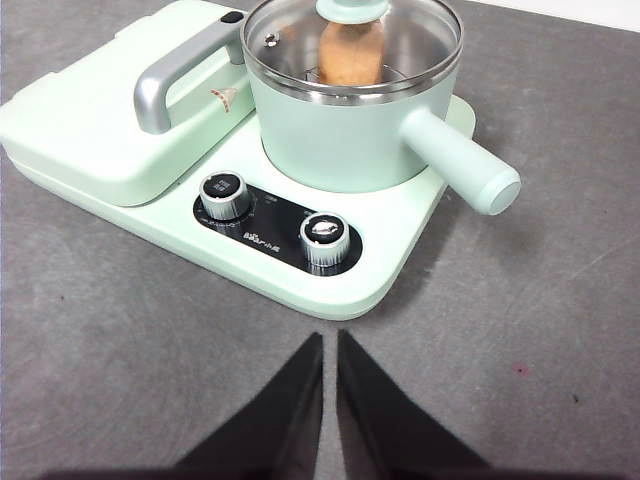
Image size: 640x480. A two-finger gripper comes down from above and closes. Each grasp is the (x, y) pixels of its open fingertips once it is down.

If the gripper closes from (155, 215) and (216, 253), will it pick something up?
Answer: No

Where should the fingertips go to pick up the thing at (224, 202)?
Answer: [[197, 185], [253, 221]]

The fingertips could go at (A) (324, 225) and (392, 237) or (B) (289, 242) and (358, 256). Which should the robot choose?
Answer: B

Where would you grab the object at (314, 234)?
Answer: [[285, 245], [365, 242]]

